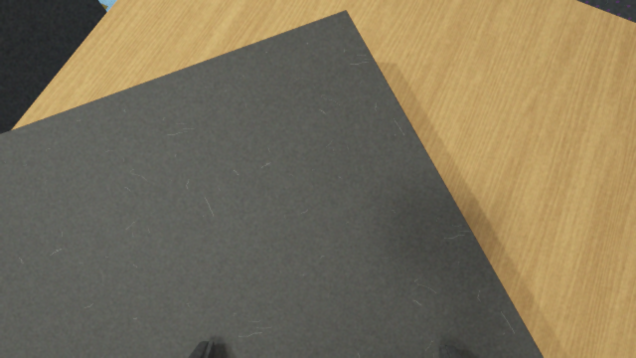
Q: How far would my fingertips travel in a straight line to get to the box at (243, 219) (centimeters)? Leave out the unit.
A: 6.1
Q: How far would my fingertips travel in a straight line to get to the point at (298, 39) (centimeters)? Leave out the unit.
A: 14.3
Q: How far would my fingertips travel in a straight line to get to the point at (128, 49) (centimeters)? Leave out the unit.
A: 21.4
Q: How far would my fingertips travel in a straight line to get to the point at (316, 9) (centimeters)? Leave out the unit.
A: 20.6
